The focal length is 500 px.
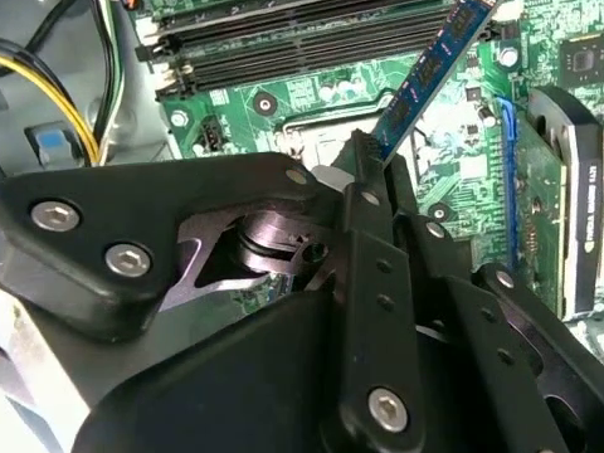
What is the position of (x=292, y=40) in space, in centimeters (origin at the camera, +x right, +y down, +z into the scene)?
(-0.4, -8.2, 21.5)

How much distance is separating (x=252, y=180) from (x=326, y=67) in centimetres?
13.3

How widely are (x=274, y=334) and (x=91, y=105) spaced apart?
0.22 metres

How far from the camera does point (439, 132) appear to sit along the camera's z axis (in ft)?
0.78

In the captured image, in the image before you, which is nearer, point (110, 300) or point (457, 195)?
point (110, 300)

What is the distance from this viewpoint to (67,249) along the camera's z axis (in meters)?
0.07

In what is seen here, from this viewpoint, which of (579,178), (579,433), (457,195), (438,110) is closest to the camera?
(579,433)

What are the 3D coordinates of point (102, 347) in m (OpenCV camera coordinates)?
(-0.029, 0.017, 0.074)

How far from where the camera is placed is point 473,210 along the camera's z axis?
25.8cm

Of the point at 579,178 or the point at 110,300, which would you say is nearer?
the point at 110,300

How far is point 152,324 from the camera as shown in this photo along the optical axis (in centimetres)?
8.1

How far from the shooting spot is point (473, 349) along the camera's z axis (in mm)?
85

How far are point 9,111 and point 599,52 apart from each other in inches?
11.44

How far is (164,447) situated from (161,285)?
2.5 centimetres

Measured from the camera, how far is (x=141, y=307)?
7.3 cm

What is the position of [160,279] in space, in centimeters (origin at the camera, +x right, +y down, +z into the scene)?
(-2.1, 0.8, 7.6)

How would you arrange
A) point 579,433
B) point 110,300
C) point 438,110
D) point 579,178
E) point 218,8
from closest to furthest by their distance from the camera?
point 110,300 → point 579,433 → point 579,178 → point 218,8 → point 438,110

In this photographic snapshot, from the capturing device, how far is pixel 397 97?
0.530 feet

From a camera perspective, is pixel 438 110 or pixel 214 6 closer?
pixel 214 6

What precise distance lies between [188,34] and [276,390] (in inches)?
7.41

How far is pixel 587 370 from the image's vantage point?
3.91 inches

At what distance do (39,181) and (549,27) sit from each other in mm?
209

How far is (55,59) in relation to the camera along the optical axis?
0.25 m
